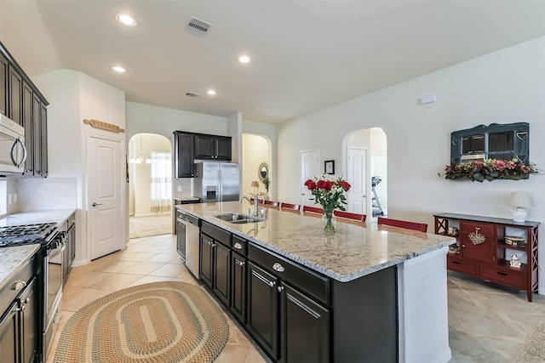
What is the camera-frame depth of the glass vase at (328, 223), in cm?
205.3
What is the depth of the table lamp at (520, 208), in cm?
288.5
